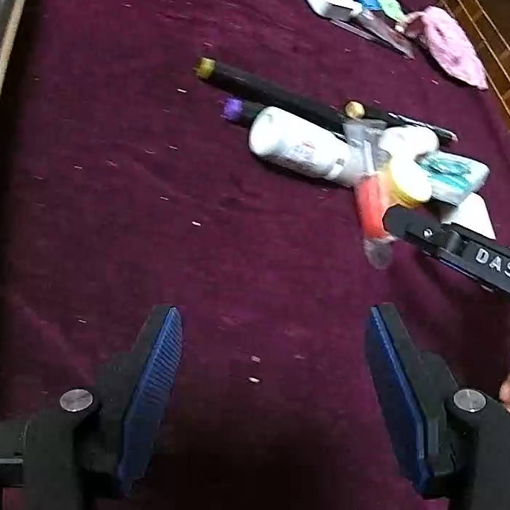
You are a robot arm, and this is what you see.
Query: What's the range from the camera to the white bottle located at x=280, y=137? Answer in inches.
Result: 10.5 inches
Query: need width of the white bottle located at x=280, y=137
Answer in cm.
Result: 3.3 centimeters
